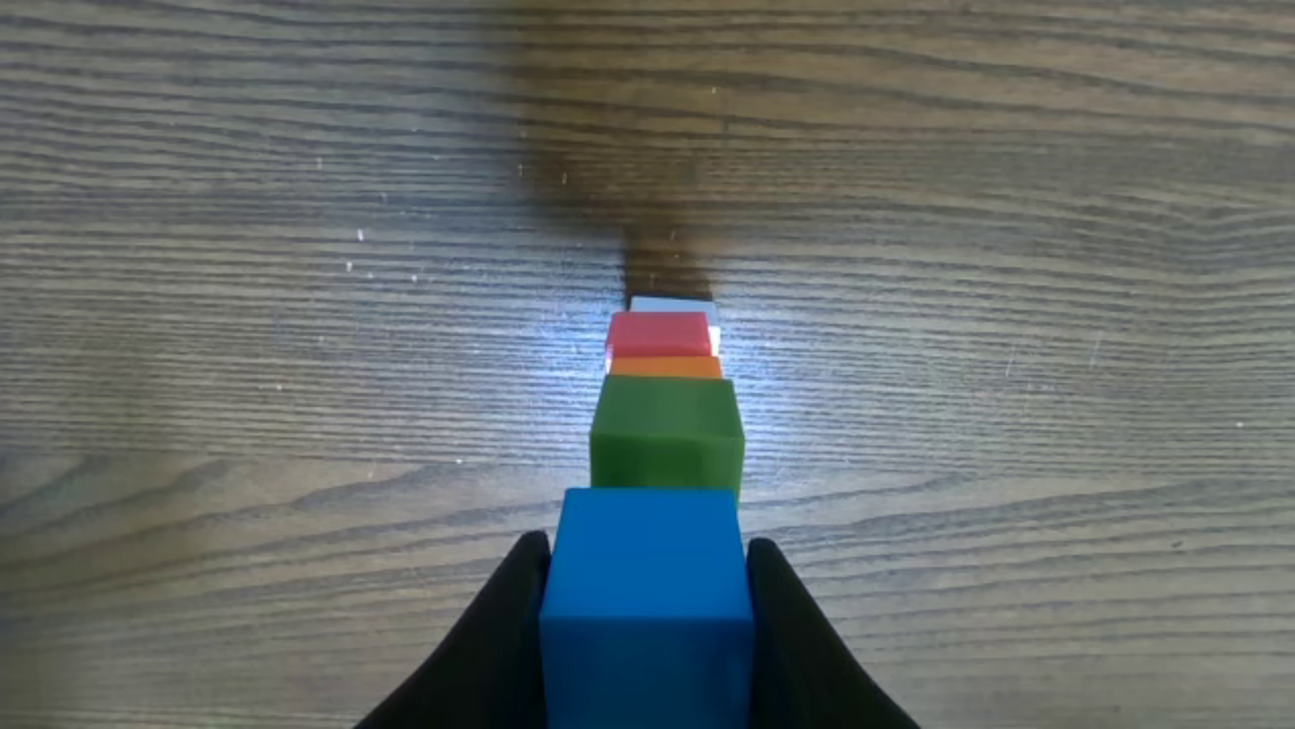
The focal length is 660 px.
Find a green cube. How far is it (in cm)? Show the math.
Pixel: (668, 442)
Edge pixels: (594, 426), (743, 439)
Size in the image = √((743 − 594)² + (439 − 426)²) = 150 px
True size ≈ 2.7 cm
Distance = focal length × true size / size in the image = 660 × 2.7 / 150 = 11.9 cm
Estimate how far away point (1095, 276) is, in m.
0.201
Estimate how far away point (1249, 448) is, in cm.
22.1
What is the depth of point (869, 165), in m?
0.192
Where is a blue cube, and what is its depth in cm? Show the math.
Pixel: (644, 614)
Edge pixels: (543, 608), (751, 608)
Size in the image = 751 − 543 = 208 px
True size ≈ 2.6 cm
Distance = focal length × true size / size in the image = 660 × 2.6 / 208 = 8.2 cm
